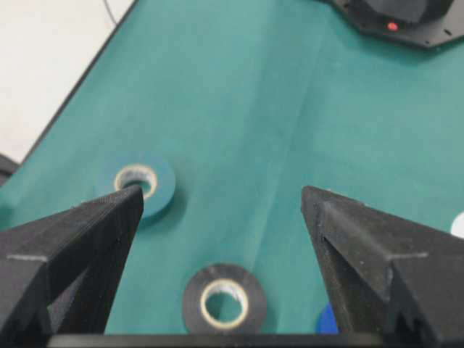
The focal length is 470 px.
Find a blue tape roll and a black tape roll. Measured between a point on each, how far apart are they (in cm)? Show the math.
Blue tape roll: pixel (138, 167), depth ≈ 42.6 cm
Black tape roll: pixel (230, 279), depth ≈ 37.3 cm
Offset across the image ≈ 12.3 cm
Depth offset = 42.6 - 37.3 = 5.3 cm
Distance = sqrt(offset across the image^2 + depth offset^2) = sqrt(12.3^2 + 5.3^2) = 13.4 cm
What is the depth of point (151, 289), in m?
0.378
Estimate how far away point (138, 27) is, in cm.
55.3
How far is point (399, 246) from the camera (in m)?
0.095
